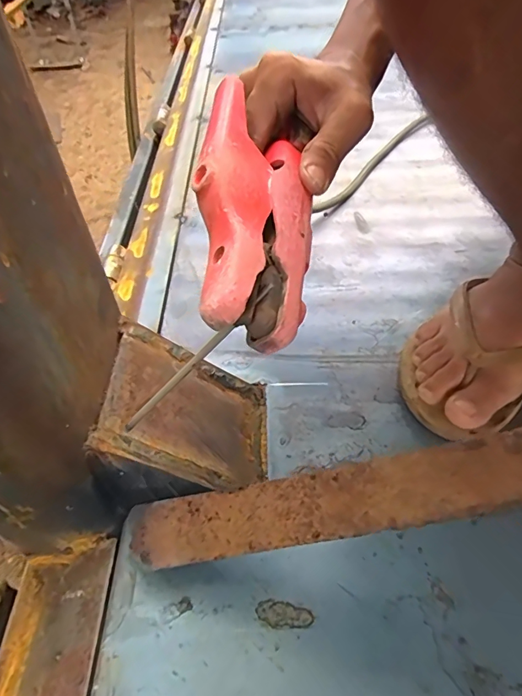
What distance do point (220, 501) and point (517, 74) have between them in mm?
261

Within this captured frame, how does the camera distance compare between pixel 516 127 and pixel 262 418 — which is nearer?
pixel 516 127

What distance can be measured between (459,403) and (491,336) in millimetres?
64

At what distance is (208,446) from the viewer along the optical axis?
322 mm

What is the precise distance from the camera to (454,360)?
361 mm

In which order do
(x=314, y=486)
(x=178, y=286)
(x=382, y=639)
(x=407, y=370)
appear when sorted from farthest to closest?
(x=178, y=286), (x=407, y=370), (x=382, y=639), (x=314, y=486)

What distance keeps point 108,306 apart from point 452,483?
0.24 m

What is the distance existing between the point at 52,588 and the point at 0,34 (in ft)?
1.08

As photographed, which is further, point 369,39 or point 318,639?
point 369,39

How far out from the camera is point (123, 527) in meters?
0.31

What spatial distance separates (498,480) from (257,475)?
0.20m

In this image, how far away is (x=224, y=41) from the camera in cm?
110.1

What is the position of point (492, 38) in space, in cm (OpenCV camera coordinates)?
(9.4, -12.6, 17.9)

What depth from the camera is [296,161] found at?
0.863ft

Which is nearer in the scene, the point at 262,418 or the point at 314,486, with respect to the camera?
the point at 314,486

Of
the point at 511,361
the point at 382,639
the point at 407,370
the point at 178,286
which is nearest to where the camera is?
the point at 382,639

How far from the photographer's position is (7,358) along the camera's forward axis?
189 millimetres

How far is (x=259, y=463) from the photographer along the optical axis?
34.8 cm

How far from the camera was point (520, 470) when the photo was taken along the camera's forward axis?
160 millimetres

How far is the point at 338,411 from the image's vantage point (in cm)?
37.3

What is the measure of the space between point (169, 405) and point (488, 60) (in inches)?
10.39

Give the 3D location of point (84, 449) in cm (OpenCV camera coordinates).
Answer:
(-10.2, 5.8, 25.4)

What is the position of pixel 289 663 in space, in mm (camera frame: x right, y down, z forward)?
(17, 185, 259)
